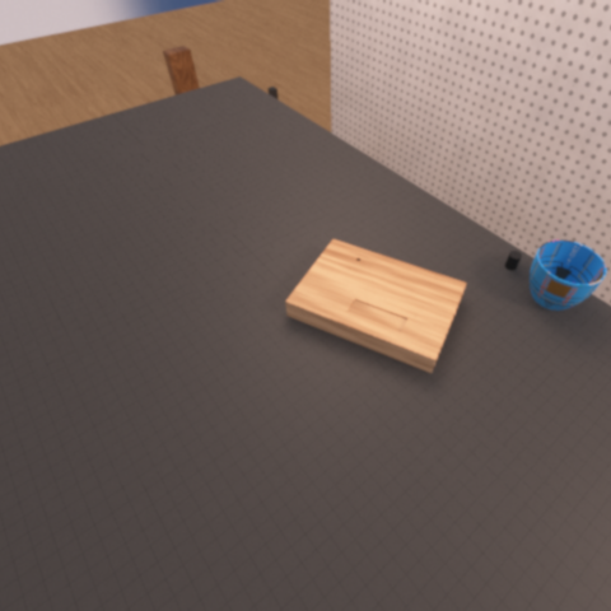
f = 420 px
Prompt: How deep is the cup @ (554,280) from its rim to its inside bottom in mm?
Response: 57

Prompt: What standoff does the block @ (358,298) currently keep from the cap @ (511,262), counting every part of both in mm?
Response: 87

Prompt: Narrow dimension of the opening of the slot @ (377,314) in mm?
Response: 22

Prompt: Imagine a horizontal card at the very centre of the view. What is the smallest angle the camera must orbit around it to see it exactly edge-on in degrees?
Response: 50

